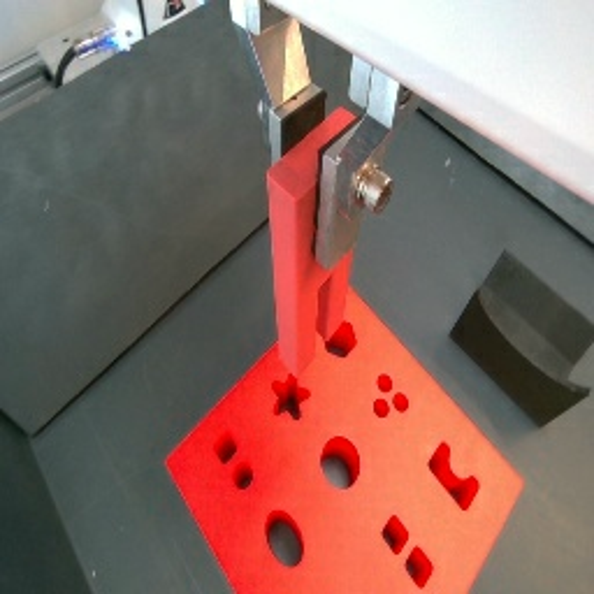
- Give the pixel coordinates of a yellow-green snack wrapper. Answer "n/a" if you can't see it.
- n/a
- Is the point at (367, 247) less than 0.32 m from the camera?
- No.
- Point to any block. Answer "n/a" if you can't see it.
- (351, 455)
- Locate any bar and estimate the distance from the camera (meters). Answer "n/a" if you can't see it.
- (302, 279), 0.152 m
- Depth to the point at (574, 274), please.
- Looks like 0.477 m.
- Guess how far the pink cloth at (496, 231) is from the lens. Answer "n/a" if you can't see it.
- n/a
